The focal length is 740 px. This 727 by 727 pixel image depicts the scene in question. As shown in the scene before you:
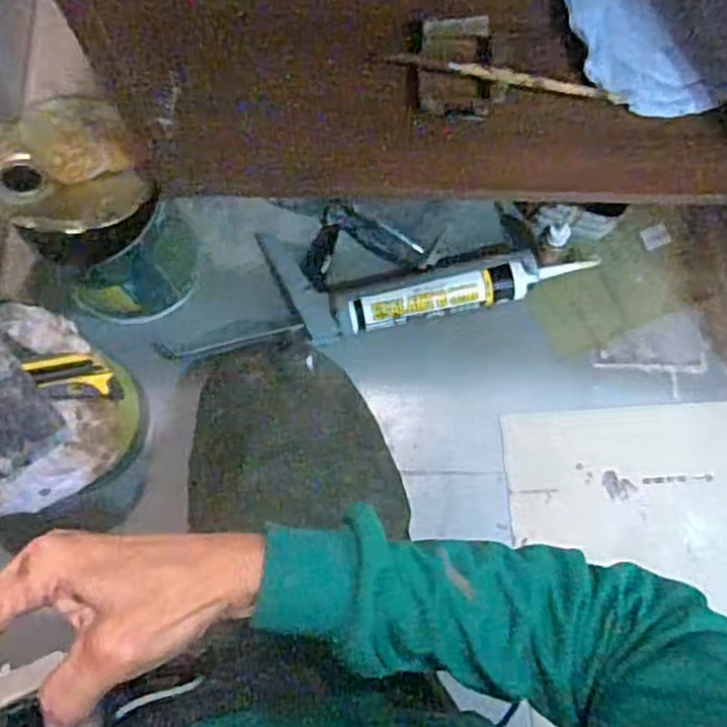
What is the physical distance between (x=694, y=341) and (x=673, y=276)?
79 millimetres

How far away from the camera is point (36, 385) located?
1.894 ft

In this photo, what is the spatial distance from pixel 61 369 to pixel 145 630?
0.333 metres

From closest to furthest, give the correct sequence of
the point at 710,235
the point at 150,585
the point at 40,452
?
1. the point at 150,585
2. the point at 40,452
3. the point at 710,235

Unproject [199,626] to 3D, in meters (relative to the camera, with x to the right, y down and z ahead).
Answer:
(-0.074, 0.118, 0.330)

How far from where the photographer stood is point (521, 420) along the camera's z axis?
826mm

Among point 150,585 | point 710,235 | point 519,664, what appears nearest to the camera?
point 150,585

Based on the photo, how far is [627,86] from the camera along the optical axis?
24.98 inches

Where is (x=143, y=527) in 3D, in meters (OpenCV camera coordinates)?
(-0.244, 0.183, 0.819)

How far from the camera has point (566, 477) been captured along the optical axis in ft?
2.664

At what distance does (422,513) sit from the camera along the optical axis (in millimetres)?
834

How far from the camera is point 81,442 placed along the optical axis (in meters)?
0.604

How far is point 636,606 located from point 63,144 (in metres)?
0.579

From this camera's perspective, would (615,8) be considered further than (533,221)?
No

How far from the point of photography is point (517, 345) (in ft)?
2.741

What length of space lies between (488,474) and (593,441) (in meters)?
0.122

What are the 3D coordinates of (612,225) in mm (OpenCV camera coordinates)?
(285, -157, 843)

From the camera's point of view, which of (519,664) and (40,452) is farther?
(40,452)

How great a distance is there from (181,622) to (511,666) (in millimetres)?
163

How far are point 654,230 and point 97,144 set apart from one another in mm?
610

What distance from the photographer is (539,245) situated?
0.822 m

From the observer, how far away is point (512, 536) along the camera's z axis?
815 millimetres

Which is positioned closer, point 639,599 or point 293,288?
point 639,599
